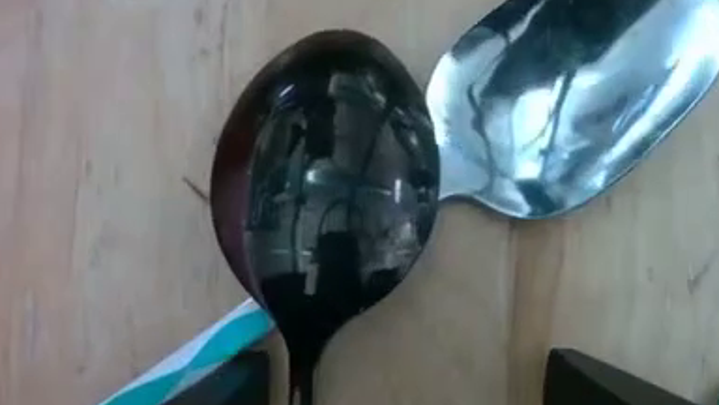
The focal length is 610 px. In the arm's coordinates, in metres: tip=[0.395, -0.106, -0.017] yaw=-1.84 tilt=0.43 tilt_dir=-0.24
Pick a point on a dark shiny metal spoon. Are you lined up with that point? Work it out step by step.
Dark shiny metal spoon: pixel (319, 201)
Going straight down, the gripper lands at: (404, 369)
Error right in the image ≈ -0.013 m
Error up in the image ≈ 0.024 m
Image right, in the arm's axes = (cos(yaw), sin(yaw)) = (cos(-1.84), sin(-1.84)) = (-0.266, -0.964)
Image up, in the arm's axes = (-sin(yaw), cos(yaw)) = (0.964, -0.266)
Move = error right · image right + error up · image up = -0.013 · (-0.266, -0.964) + 0.024 · (0.964, -0.266) = (0.027, 0.006) m
Target = tip + move = (0.395, -0.106) + (0.027, 0.006) = (0.422, -0.100) m
Distance to move = √(0.027² + 0.006²) = 0.028 m
Lined up (within 0.02 m)? 0.028 ≥ 0.02, so no
